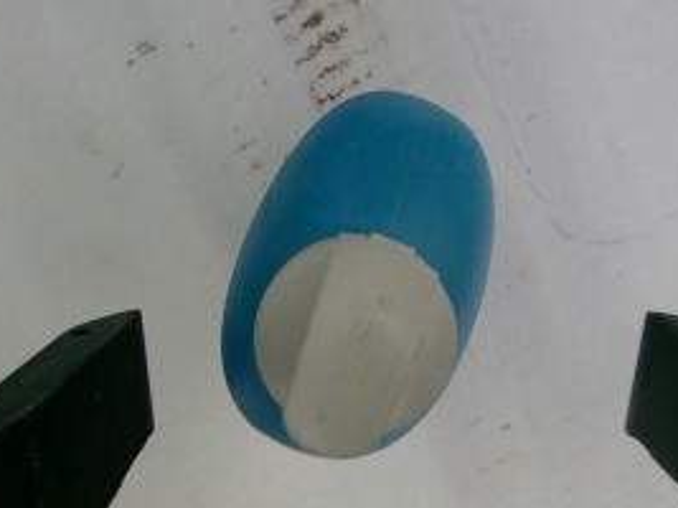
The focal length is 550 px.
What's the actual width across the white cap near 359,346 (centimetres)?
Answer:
~3.2 cm.
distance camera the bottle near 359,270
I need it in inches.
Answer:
~3.3 in.
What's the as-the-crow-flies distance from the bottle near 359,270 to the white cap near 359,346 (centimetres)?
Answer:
~1.2 cm.
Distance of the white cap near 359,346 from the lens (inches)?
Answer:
~3.2 in.
